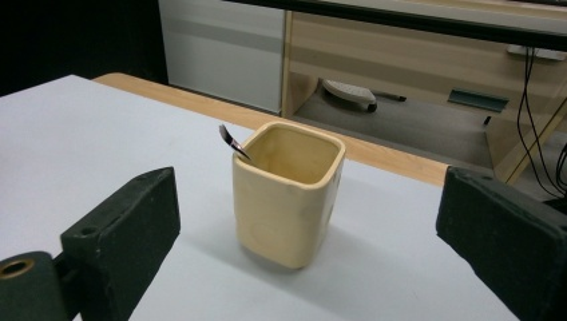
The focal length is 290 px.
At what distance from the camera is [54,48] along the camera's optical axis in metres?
1.150

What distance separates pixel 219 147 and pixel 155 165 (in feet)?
0.300

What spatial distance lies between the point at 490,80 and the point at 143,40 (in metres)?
1.604

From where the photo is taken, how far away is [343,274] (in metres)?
0.273

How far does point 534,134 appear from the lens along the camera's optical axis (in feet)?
3.877

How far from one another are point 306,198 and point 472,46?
4.112 ft

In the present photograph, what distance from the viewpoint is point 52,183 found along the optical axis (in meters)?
0.348

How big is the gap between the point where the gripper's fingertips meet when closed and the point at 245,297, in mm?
182

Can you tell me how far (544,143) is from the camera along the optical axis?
4.307ft

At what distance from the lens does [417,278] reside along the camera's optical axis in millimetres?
274

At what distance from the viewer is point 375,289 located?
0.862 feet

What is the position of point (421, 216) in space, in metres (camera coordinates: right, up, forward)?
(0.163, -0.066, 0.340)

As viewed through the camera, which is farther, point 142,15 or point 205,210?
point 142,15

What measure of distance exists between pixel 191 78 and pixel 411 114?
144.5cm

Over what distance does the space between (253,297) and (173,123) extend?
32.7 centimetres

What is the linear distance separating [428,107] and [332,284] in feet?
6.758

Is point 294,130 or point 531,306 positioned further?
point 294,130

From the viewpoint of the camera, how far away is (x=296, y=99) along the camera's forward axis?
1776 millimetres

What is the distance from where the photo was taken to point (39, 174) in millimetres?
360

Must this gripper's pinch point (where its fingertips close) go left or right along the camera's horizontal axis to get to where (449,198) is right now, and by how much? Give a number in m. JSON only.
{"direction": "right", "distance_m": 0.043}

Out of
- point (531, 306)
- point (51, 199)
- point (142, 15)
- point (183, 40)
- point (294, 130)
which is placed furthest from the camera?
point (183, 40)

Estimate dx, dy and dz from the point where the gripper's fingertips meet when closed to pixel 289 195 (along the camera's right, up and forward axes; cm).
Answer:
(-0.4, -2.0, 10.2)

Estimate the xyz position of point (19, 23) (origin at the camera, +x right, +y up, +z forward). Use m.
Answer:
(-0.933, 0.484, 1.026)

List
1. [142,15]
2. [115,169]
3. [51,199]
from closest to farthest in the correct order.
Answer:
1. [51,199]
2. [115,169]
3. [142,15]

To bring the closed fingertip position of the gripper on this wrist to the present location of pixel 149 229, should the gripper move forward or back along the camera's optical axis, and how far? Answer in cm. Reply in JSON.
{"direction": "back", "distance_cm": 3.6}

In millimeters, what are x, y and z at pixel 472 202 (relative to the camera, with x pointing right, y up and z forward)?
(53, -12, 80)

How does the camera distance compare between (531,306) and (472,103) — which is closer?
(531,306)
